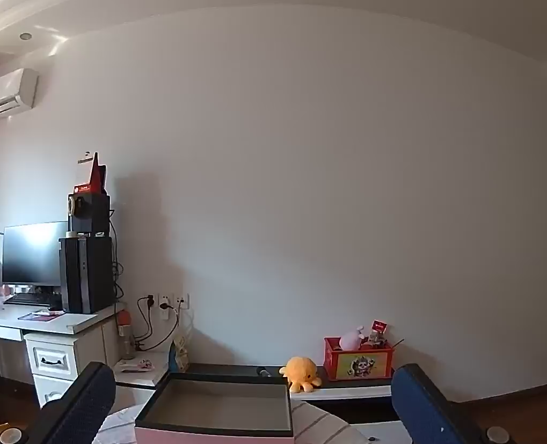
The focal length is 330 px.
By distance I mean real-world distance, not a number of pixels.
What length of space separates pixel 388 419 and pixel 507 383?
117.4 cm

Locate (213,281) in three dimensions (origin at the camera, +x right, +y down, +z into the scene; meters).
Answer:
(-0.312, 0.306, 1.681)

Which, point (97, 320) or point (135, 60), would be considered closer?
point (97, 320)

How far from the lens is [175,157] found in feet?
5.700

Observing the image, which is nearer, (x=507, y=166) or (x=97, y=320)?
(x=97, y=320)

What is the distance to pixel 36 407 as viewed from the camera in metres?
1.447

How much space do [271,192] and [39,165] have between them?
149.8cm

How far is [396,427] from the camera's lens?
124.6 cm

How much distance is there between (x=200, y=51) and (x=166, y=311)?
1.542m

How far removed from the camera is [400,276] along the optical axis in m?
1.700

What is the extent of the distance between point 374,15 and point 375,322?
194.2cm

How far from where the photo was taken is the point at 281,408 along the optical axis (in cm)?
63.1

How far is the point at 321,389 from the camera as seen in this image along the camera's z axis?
1.342 m

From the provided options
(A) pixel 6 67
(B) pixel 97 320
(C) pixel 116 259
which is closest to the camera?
(B) pixel 97 320

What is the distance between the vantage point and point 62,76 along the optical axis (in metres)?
1.785

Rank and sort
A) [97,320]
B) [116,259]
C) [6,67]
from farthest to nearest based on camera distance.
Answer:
[6,67]
[116,259]
[97,320]

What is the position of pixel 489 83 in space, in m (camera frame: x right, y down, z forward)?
(1.513, -1.037, 1.823)

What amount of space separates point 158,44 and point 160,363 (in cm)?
188.4

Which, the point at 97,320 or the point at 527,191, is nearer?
the point at 97,320

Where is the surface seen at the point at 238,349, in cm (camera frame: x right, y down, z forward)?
(-18.2, 67.1, 165.1)

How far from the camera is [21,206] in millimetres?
1702

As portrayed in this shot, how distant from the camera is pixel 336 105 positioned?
5.840 ft

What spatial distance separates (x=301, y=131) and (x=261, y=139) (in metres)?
0.222
